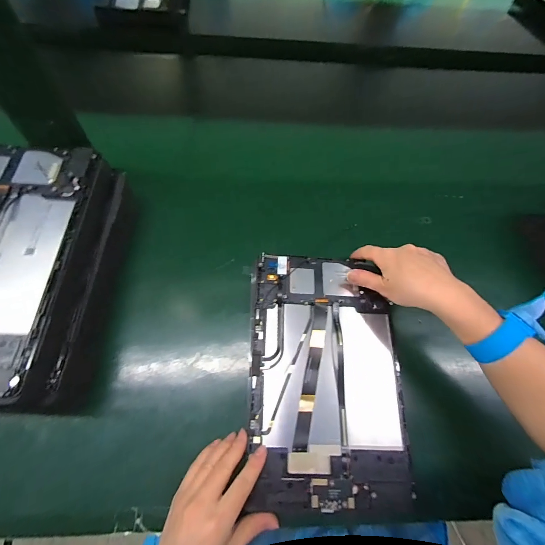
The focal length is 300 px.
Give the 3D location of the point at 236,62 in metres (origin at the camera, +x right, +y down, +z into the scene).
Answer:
(-0.096, -0.562, 0.795)

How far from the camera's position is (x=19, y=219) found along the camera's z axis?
27.8 cm

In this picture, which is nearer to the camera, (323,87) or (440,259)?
(440,259)

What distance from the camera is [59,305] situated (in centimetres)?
25.6

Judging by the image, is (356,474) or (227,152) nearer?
(356,474)

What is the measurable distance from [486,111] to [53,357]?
1144 mm

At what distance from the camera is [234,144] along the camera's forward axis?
616 millimetres

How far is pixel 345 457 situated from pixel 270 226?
0.495 m

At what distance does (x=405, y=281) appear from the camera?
27.5 centimetres

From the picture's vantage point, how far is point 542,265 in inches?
14.85

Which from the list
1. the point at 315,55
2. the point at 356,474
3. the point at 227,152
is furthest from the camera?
the point at 315,55

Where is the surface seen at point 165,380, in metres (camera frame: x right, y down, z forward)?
(-0.109, 0.110, 0.305)

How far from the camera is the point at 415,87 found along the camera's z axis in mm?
873

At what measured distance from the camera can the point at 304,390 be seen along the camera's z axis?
294mm

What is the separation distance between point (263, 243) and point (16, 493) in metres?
0.531

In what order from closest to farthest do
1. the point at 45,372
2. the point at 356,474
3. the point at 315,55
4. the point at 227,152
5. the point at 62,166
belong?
the point at 45,372, the point at 356,474, the point at 62,166, the point at 227,152, the point at 315,55

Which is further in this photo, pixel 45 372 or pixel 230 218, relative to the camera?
pixel 230 218

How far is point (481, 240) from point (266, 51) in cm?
71.5

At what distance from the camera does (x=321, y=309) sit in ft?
1.074

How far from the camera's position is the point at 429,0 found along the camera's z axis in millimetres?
1069

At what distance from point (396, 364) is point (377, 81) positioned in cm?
88.0

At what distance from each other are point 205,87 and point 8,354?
0.830m

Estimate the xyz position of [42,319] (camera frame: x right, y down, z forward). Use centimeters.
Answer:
(-18.7, 3.8, 24.2)
